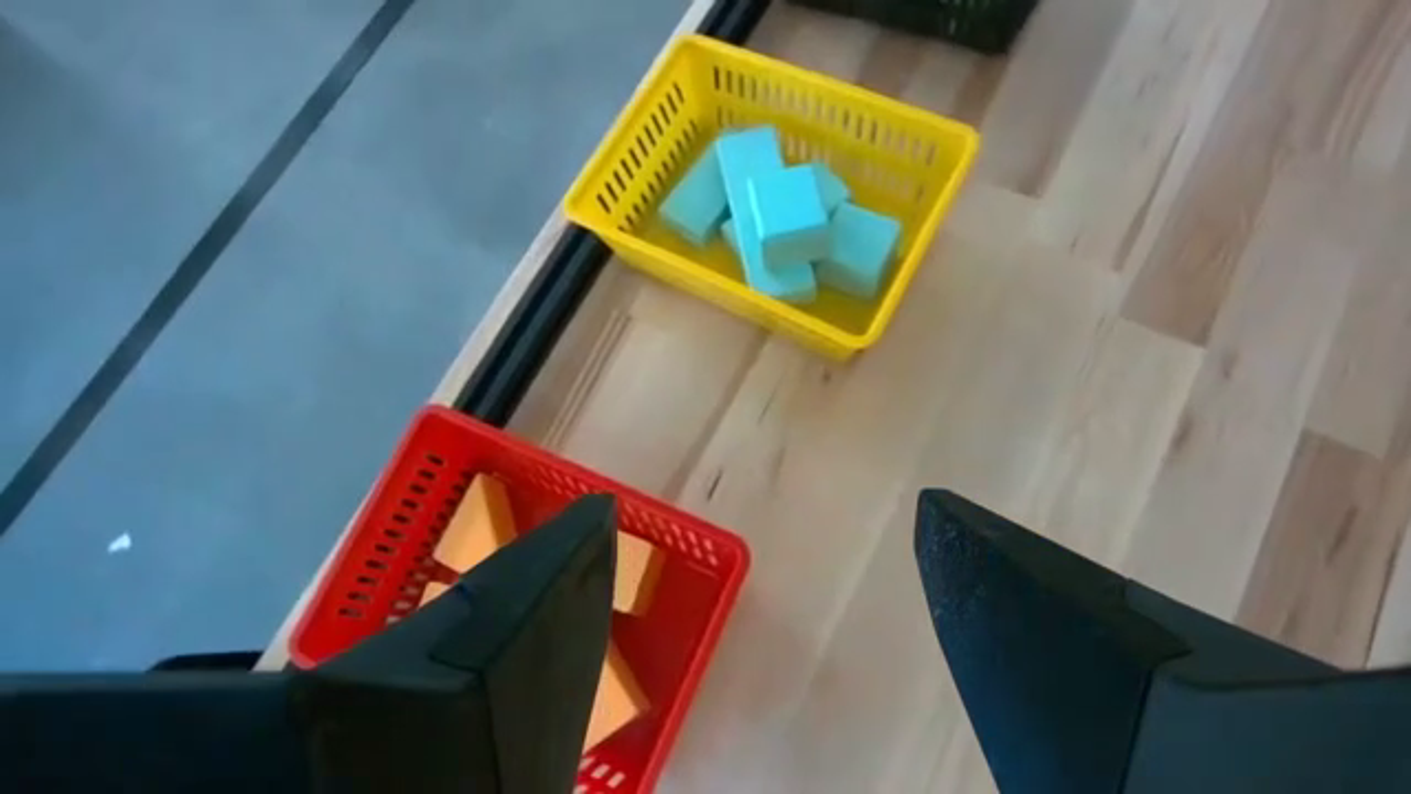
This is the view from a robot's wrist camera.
the teal foam cube located at 785,201 how wide
A rough figure will do.
about 0.03 metres
What distance is the teal foam cube located at 785,201 from the camera at? A rough figure will do.
about 0.30 metres
Where along the depth axis is the orange block located at 481,521, counting from the camera? A rough figure will do.
about 0.31 metres
